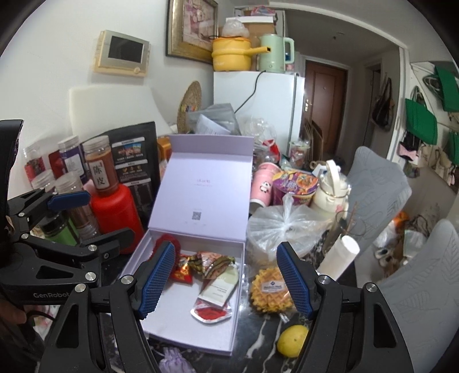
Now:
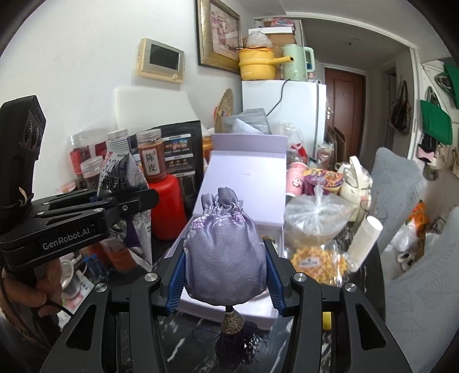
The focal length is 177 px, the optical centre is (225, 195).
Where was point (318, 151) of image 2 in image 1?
[291, 149]
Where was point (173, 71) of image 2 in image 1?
[135, 64]
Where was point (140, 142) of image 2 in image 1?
[86, 153]
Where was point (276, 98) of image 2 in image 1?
[249, 91]
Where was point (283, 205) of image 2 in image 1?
[245, 218]
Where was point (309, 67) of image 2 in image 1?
[288, 59]
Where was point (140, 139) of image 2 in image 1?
[86, 149]
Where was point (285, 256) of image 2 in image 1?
[247, 276]
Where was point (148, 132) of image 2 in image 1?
[95, 140]
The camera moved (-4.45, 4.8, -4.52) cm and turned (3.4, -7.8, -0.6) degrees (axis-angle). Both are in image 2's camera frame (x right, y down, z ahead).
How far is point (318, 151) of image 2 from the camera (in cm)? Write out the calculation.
In image 1: (291, 149)
Lens distortion: too large to triangulate
Depth: about 72.1 cm
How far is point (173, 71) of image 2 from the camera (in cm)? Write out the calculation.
In image 1: (135, 64)
Lens distortion: too large to triangulate
Depth: about 53.1 cm
